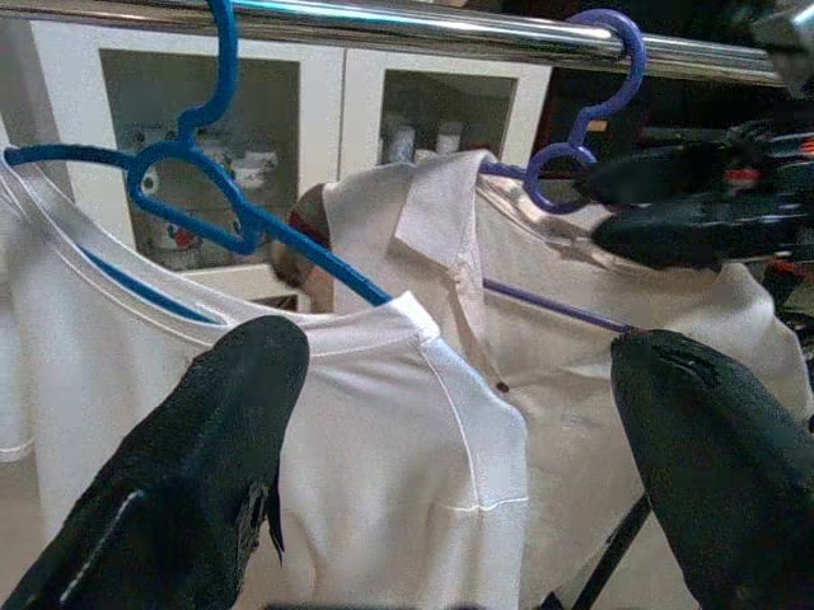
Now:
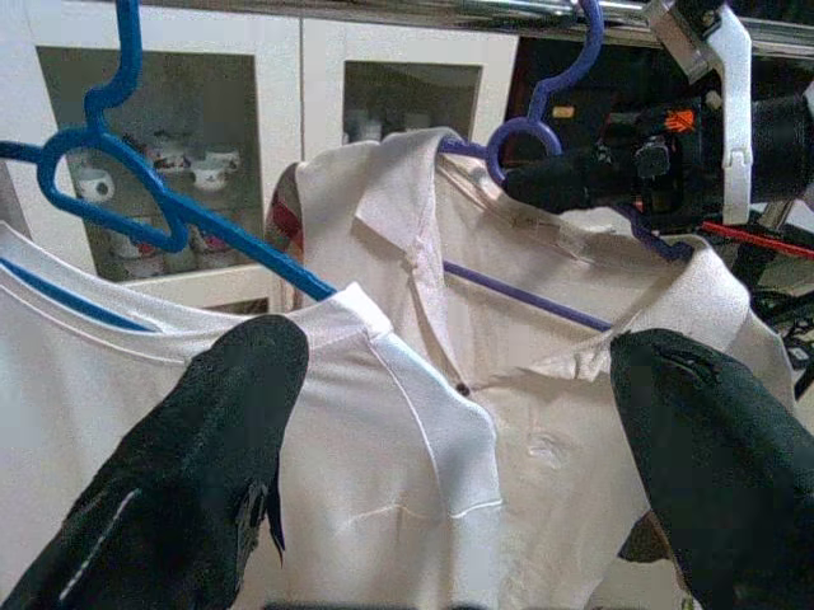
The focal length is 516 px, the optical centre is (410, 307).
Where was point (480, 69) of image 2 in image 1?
[515, 81]
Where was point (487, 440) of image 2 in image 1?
[520, 439]
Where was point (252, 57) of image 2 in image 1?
[297, 64]
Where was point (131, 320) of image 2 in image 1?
[198, 312]
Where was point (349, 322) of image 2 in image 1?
[402, 326]
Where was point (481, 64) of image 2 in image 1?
[517, 76]
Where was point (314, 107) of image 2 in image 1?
[353, 113]
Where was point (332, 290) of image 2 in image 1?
[388, 297]
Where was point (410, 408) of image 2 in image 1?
[451, 407]
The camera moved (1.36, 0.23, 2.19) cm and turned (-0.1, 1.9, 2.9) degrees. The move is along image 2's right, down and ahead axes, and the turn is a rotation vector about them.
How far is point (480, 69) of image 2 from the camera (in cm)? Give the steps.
Match in image 1: (515, 81)
Lens distortion: small
Without the rotation = (515, 81) rotated by (0.1, -1.9, -2.9) degrees = (486, 77)
Disparity in y = 77 - 69 = 8 px, too small to triangulate
Depth ≈ 84.6 cm
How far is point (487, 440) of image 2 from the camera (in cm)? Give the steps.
Match in image 1: (520, 439)
Lens distortion: small
Without the rotation = (520, 439) rotated by (0.1, -1.9, -2.9) degrees = (509, 432)
Disparity in x = 509 - 487 = 22 px
Pixels from centre = 509 - 410 = 99 px
Depth = (focal length * move right - pixels from centre * move ahead) / disparity = (516 * 1.36 - 99 * 2.19) / 22 = (701.76 - 216.81) / 22 = 484.95 / 22 = 22.0 cm
